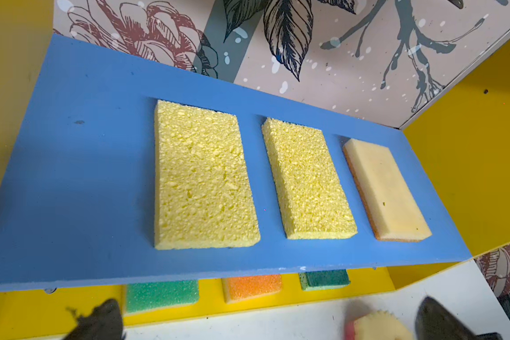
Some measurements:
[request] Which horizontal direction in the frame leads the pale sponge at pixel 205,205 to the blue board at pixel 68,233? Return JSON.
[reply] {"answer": "left"}
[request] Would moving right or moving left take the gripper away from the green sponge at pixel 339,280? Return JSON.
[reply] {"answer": "left"}
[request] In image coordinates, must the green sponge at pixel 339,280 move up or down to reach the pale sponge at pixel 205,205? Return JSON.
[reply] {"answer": "up"}
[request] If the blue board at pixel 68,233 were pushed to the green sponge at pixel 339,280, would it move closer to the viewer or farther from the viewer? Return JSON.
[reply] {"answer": "farther"}
